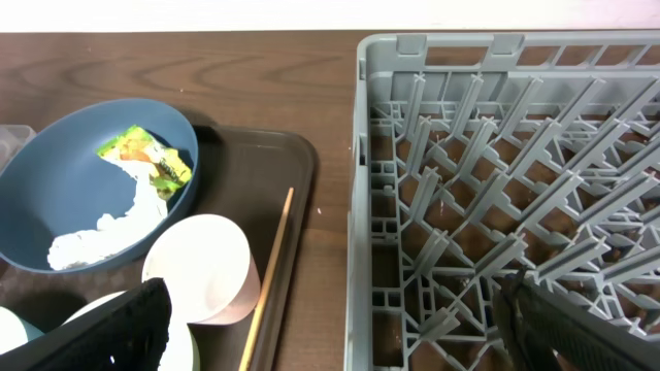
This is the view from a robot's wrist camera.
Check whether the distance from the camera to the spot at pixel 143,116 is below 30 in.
Yes
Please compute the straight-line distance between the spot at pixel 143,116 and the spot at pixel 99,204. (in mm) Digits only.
107
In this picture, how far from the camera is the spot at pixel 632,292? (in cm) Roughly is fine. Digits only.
27
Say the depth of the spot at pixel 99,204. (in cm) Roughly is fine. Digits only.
36
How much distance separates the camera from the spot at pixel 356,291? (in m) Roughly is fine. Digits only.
0.21
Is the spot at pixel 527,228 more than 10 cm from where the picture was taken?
Yes
